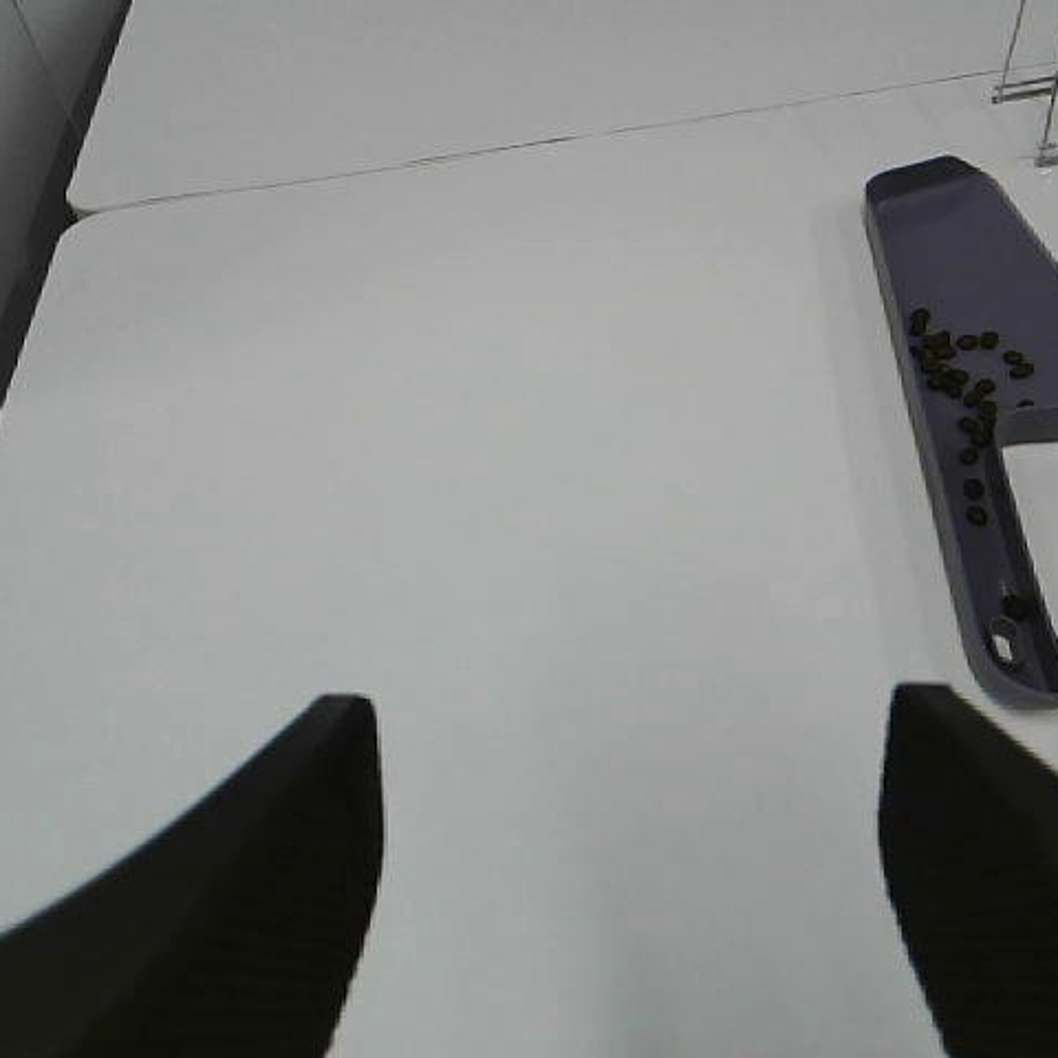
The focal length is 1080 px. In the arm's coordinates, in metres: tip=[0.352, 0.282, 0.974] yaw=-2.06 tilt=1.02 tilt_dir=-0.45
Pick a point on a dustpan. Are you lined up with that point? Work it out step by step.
Dustpan: pixel (1003, 375)
Going straight down, the gripper lands: below the picture
Offset right in the picture: about 0.167 m
Offset up in the picture: about 0.301 m
Picture right, in the arm's axes = (cos(yaw), sin(yaw)) = (cos(-2.06), sin(-2.06)) = (-0.470, -0.883)
Picture up, in the arm's axes = (-sin(yaw), cos(yaw)) = (0.883, -0.470)
Move = offset right * picture right + offset up * picture up = 0.167 * (-0.470, -0.883) + 0.301 * (0.883, -0.470) = (0.187, -0.289) m
Goal = tip + move = (0.352, 0.282) + (0.187, -0.289) = (0.539, -0.007) m
Length of the move = sqrt(0.187^2 + (-0.289)^2) = 0.344 m
Lined up (within 0.02 m)? 0.344 >= 0.02, so no
